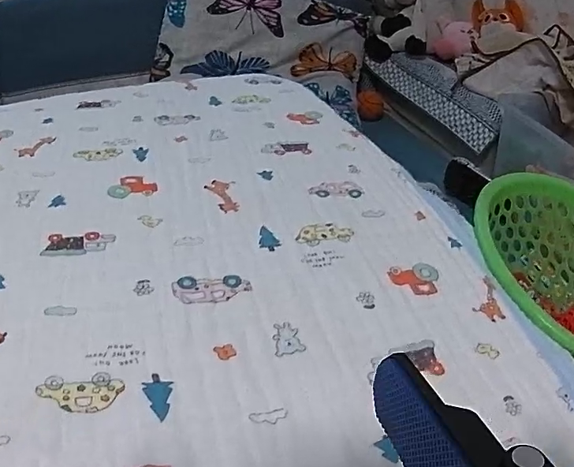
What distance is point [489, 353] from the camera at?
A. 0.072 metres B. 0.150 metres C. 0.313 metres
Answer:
C
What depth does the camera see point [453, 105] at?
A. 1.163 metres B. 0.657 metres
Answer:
A
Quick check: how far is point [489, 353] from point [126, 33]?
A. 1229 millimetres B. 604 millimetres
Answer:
A
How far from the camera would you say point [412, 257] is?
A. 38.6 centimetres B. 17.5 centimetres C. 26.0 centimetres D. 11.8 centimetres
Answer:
A
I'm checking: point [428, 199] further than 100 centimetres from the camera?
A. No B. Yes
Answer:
A
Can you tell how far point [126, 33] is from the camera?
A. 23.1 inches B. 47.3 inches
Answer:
B
